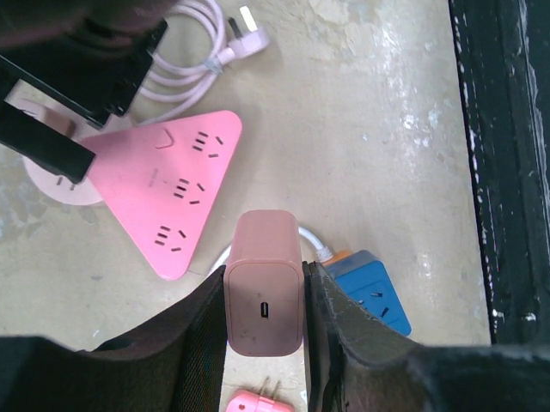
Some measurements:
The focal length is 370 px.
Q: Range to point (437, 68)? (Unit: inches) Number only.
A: 13.6
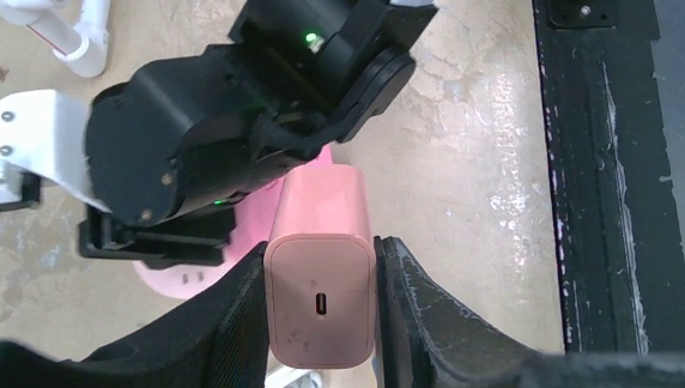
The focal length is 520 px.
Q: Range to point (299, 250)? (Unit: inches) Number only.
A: 4.8
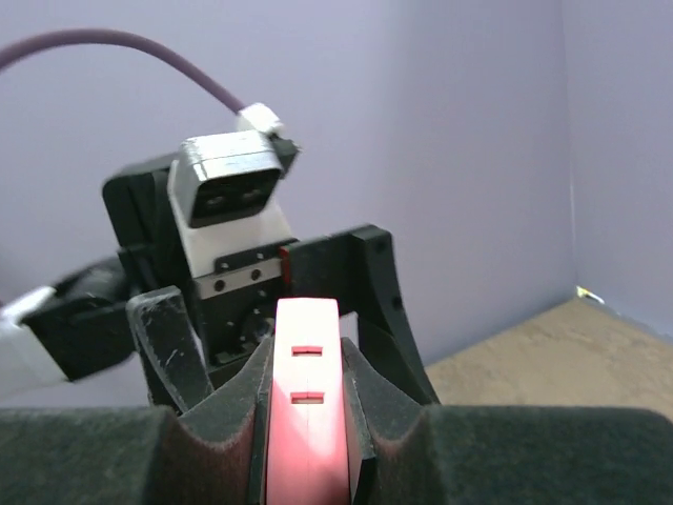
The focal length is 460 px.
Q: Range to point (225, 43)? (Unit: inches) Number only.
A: 22.6
